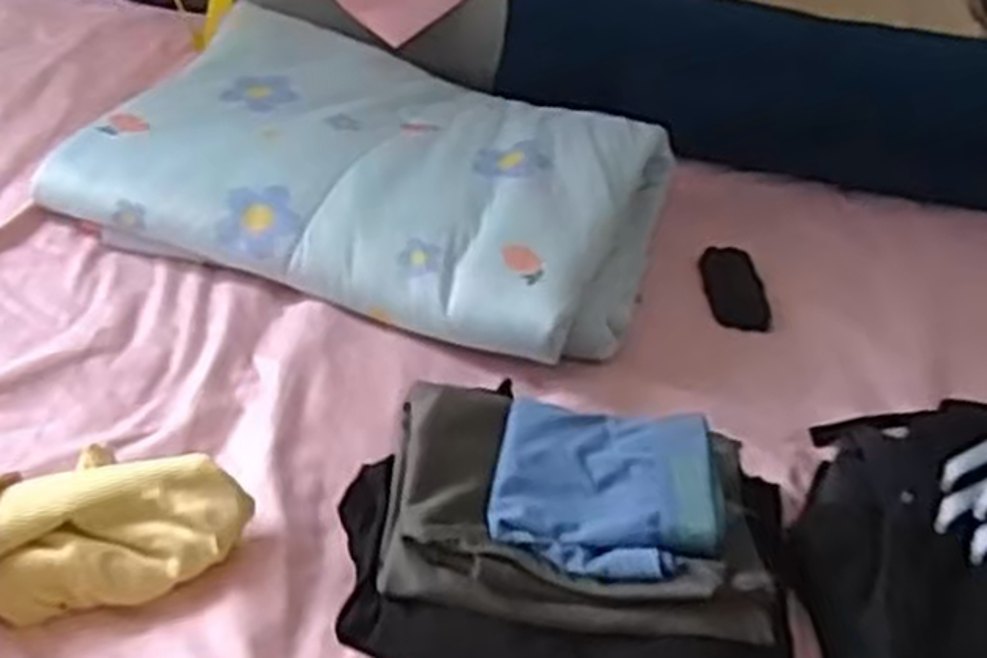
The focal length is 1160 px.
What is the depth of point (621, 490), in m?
0.733
